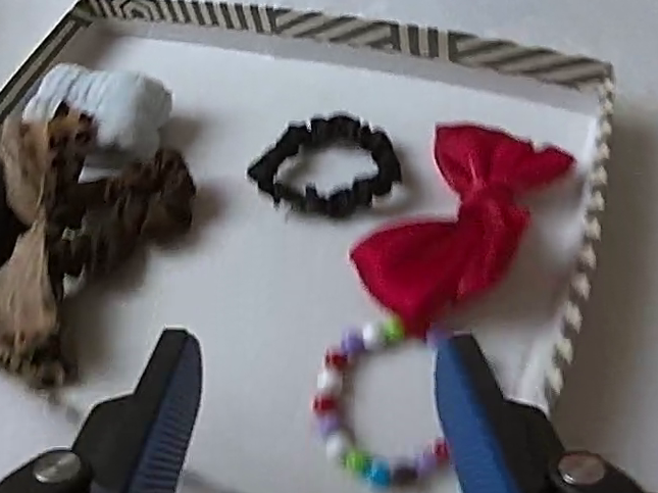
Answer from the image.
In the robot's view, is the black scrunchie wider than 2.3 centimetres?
Yes.
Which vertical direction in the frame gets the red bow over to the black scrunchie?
Up.
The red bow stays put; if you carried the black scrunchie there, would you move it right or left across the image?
Right.
